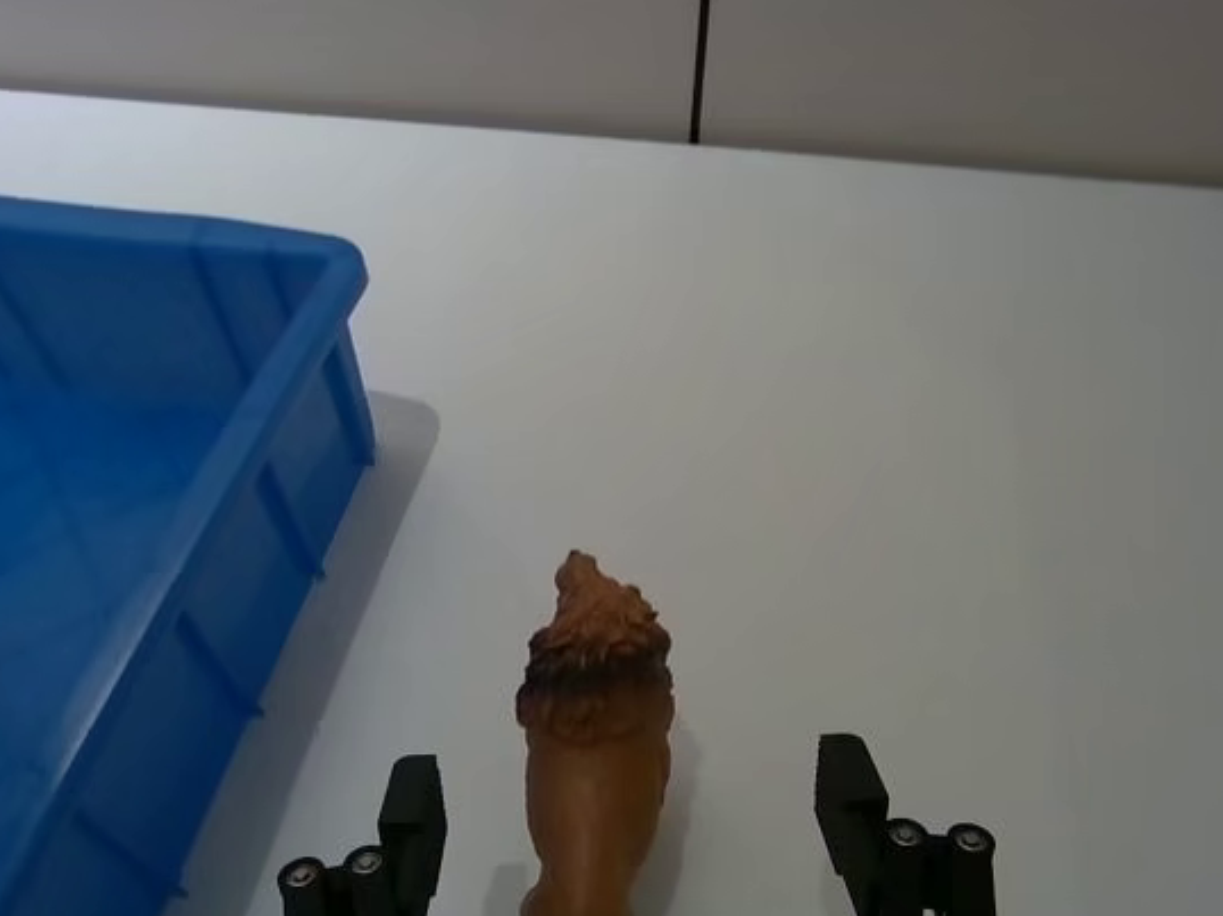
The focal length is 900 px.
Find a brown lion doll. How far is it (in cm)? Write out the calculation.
Pixel: (596, 751)
Opposite edges: (526, 759), (669, 759)
Span in the image = 669 − 526 = 143 px
Real span ≈ 3.0 cm
Depth = focal length × real span ÷ span in the image = 900 × 3.0 ÷ 143 = 18.9 cm
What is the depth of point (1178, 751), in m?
0.237
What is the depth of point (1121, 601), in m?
0.267
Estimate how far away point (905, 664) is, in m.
0.254
